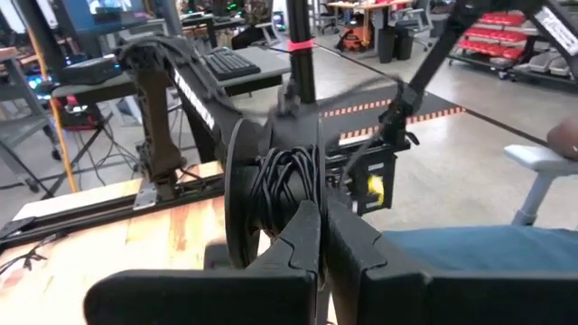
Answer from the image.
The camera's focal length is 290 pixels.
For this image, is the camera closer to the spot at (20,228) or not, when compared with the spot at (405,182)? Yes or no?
yes
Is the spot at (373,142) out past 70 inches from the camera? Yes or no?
no
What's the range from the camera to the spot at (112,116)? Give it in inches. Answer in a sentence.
That's 134.3 inches.
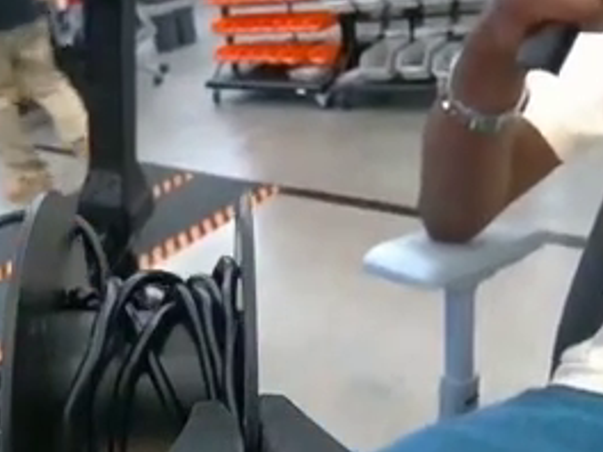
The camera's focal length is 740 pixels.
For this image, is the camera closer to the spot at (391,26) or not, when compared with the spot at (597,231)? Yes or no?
no
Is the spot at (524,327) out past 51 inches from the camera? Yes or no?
yes
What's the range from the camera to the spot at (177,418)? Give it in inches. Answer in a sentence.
That's 4.8 inches.
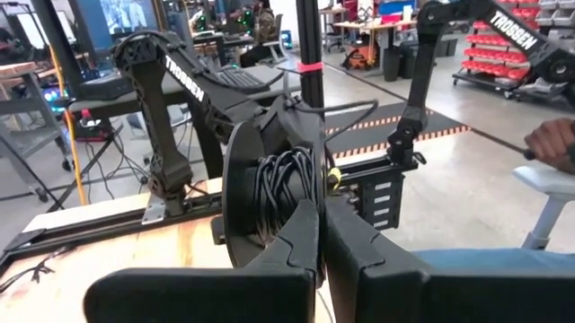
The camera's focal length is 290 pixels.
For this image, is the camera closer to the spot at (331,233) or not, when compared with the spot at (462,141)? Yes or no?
yes
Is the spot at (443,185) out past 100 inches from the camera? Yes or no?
no
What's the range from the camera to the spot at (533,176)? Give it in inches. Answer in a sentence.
That's 27.8 inches.
